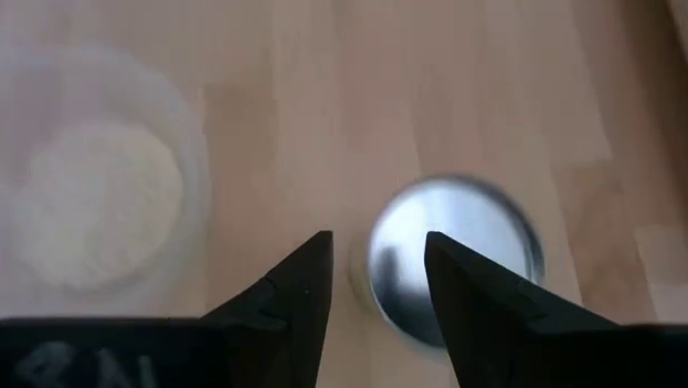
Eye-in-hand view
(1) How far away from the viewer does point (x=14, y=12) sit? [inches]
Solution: 9.7 in, roughly.
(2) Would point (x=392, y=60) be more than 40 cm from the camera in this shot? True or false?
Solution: false
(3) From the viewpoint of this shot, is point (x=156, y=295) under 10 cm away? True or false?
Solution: false
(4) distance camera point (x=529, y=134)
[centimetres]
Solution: Approximately 25.0 cm.
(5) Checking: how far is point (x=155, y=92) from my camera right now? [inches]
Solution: That's 9.4 in.
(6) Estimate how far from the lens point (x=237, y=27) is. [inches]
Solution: That's 10.0 in.
